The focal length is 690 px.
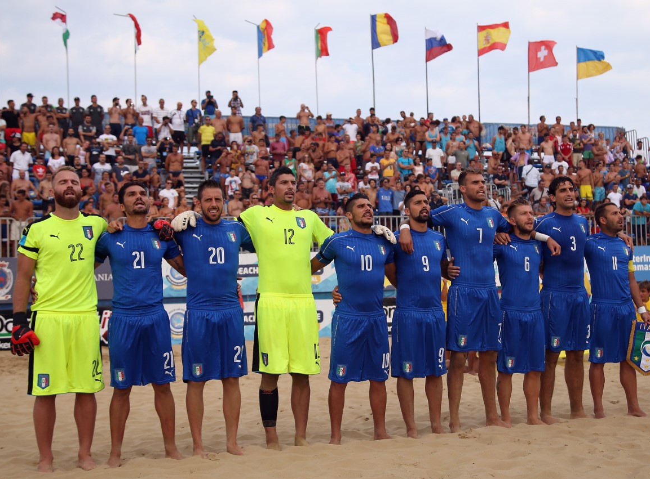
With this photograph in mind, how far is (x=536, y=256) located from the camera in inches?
290

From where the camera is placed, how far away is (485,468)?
18.1 ft

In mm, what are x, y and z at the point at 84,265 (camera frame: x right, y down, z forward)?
(-2106, 227, 6015)

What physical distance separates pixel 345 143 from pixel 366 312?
13623 millimetres

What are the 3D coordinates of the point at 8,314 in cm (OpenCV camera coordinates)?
(-585, 140, 1272)

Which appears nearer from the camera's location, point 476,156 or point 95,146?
point 95,146

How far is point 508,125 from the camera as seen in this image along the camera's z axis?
2839cm

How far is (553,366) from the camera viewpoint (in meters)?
7.52

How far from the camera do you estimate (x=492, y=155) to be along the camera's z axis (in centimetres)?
2080

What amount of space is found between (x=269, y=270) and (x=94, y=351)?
169 cm

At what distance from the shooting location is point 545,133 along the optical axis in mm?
22703

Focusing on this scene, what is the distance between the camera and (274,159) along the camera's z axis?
19.0 meters

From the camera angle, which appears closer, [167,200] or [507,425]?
[507,425]

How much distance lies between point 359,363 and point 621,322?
3.19m

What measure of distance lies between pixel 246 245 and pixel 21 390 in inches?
221

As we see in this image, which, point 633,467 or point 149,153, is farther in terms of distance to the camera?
point 149,153

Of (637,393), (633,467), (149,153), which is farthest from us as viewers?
(149,153)

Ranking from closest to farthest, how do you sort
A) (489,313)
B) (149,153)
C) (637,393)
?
1. (489,313)
2. (637,393)
3. (149,153)

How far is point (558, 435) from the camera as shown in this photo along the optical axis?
21.7ft

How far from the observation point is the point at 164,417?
6.22 m

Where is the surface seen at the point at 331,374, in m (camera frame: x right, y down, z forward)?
(0.06, 1.29, 6.60)

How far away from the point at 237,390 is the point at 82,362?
138cm

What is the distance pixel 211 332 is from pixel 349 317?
4.33ft
